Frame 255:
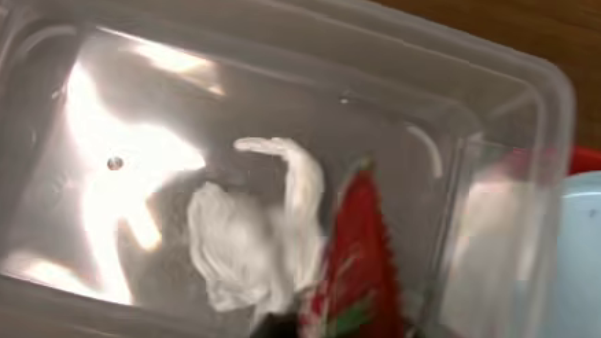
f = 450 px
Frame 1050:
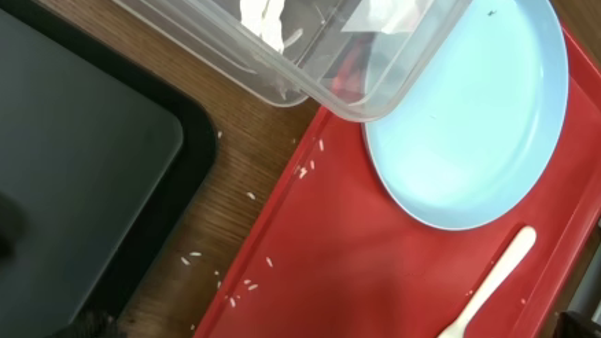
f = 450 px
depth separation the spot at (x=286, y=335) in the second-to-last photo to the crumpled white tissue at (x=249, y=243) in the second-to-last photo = 167mm
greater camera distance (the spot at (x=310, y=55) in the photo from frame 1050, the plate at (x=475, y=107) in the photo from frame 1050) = the plate at (x=475, y=107) in the photo from frame 1050
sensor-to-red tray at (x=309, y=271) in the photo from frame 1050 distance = 295mm
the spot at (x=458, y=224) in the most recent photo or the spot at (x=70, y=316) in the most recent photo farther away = the spot at (x=458, y=224) in the most recent photo
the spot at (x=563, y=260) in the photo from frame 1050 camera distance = 391mm
